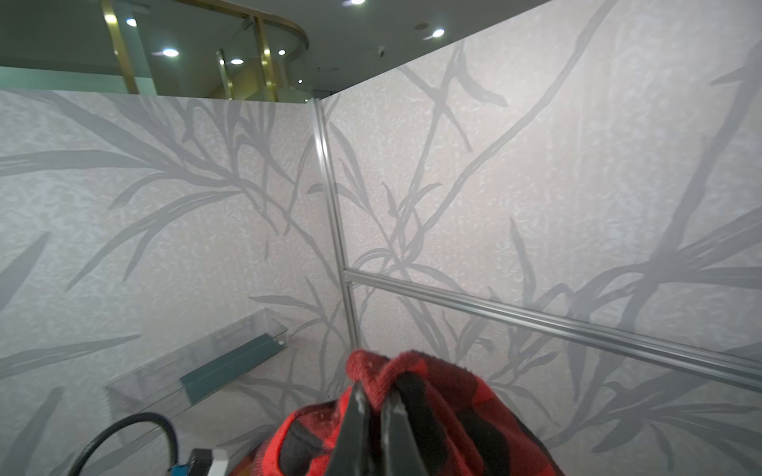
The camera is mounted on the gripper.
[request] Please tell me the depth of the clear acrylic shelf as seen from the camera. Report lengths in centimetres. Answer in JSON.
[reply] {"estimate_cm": 63.5}
